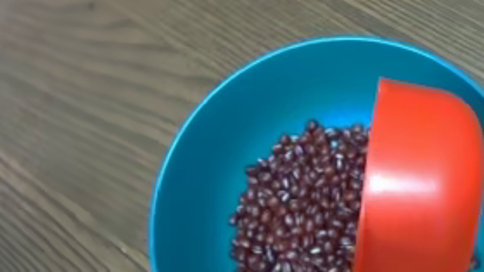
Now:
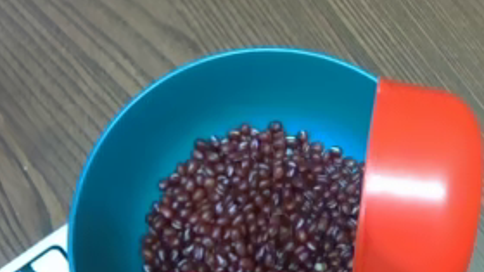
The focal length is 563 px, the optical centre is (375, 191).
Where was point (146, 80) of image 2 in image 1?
hidden
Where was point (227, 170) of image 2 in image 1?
[283, 184]
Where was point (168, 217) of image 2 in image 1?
[248, 246]
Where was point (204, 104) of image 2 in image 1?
[237, 132]
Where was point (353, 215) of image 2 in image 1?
hidden
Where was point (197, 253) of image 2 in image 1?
[285, 269]
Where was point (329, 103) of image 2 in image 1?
[348, 82]
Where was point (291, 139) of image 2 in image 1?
[330, 131]
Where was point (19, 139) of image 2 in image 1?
[110, 228]
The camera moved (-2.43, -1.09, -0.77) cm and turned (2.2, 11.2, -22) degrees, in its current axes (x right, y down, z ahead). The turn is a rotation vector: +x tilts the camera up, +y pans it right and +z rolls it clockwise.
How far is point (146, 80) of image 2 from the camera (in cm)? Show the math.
Same point in image 1: hidden, so can't triangulate
Estimated depth ≈ 34.3 cm
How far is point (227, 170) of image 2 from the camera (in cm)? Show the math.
Same point in image 1: (283, 184)
Lens distortion: small
Corrected for the turn = (283, 184) rotated by (-2.2, -11.2, 22) degrees = (173, 148)
Shift in x = 173 - 227 = -54 px
Pixels from centre = 173 - 375 = -202 px
Depth = (focal length * move right - pixels from centre * move ahead) / shift = (563 * (-2.43) - (-202) * (-0.77)) / (-54) = (-1368.09 - 155.54) / (-54) = -1523.63 / (-54) = 28.2 cm
